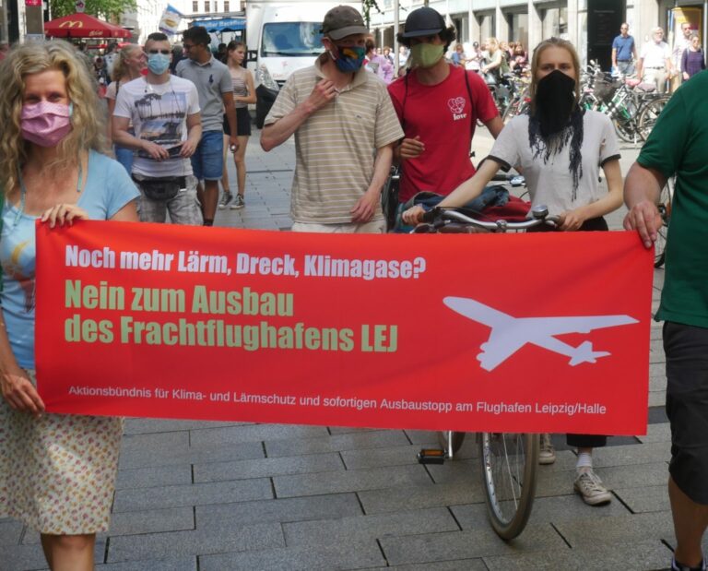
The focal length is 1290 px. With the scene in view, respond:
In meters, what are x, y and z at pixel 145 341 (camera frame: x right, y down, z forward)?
(-0.60, 0.16, 3.69)

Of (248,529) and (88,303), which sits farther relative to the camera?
(248,529)

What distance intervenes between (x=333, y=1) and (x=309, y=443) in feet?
87.8

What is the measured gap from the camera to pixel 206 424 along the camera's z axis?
618 centimetres

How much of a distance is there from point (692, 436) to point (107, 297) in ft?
5.58

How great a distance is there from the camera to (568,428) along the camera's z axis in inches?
148

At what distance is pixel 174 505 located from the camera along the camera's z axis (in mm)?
4965

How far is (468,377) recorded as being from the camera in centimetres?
376

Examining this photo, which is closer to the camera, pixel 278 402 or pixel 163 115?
pixel 278 402

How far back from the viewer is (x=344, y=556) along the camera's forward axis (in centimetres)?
439

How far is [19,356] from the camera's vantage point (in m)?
3.52

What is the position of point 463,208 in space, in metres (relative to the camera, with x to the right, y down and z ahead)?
(0.42, -0.30, 4.90)

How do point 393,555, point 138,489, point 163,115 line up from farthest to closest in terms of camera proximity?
point 163,115, point 138,489, point 393,555

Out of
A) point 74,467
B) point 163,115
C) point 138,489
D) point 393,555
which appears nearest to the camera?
point 74,467

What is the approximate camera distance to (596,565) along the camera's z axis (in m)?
4.25

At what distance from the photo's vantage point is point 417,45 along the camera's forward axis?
5973 millimetres

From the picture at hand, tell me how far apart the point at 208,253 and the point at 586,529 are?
5.90 ft

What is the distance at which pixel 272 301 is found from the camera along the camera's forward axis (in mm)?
3729

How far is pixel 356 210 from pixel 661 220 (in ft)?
7.42

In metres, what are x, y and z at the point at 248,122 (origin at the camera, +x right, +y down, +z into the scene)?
(-1.22, -1.89, 14.91)

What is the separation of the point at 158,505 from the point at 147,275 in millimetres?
1568

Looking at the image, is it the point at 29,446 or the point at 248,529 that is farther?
the point at 248,529

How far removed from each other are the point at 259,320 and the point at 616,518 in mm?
1723
